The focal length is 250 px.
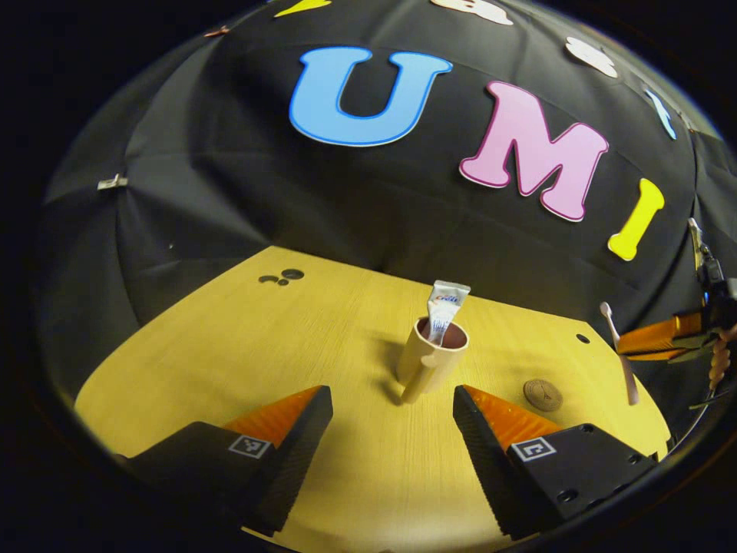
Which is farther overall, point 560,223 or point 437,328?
point 560,223

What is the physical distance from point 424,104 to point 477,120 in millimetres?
116

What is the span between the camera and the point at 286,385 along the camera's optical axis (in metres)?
0.268

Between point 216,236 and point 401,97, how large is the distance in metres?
0.596

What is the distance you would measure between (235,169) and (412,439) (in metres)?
0.718

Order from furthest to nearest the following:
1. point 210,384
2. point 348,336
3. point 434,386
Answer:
point 348,336
point 434,386
point 210,384

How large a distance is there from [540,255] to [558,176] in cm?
23.5

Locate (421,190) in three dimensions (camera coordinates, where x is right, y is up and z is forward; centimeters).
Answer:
(11.1, 21.2, 49.1)

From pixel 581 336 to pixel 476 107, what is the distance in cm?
73.3

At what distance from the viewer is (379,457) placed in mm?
192

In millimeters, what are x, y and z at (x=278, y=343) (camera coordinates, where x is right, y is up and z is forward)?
(-136, -111, 336)

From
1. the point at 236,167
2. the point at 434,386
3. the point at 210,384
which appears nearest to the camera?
the point at 210,384

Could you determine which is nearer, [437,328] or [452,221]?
[437,328]

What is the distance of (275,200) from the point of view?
0.565 meters

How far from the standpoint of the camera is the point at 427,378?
0.232 m

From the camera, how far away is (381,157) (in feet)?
1.523

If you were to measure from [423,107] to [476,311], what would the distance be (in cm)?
53.6

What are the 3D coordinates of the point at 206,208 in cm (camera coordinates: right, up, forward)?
(-43.7, 20.4, 52.8)

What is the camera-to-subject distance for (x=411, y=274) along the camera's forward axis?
626 mm

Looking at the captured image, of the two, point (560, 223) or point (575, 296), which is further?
point (575, 296)

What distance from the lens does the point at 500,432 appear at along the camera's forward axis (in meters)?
0.078

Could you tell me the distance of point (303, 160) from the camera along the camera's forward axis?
494 mm

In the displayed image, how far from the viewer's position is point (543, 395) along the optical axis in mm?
290
